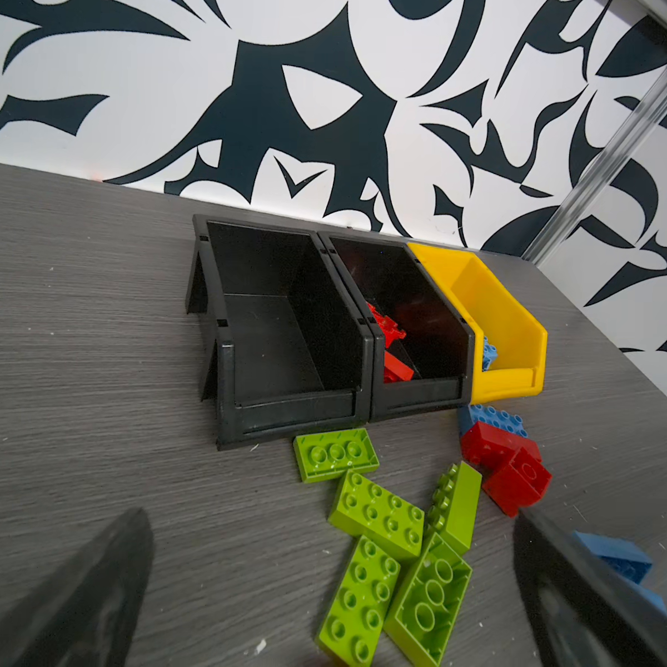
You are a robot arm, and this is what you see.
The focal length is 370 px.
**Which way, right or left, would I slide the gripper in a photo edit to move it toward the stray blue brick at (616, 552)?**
right

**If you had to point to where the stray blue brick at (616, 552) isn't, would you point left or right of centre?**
left

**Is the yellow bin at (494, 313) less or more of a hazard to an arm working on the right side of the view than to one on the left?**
more

